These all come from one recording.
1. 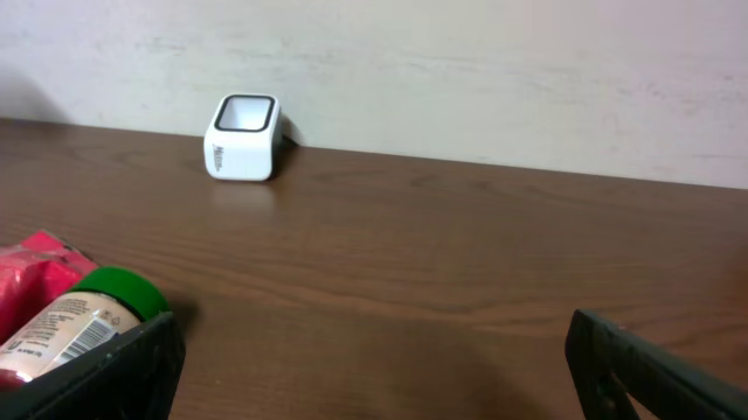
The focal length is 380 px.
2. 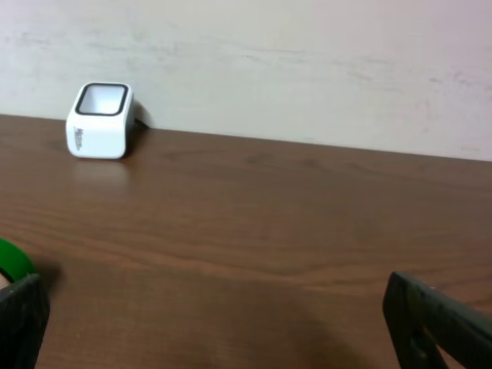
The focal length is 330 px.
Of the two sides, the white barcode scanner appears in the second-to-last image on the left.
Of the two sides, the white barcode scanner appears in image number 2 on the left.
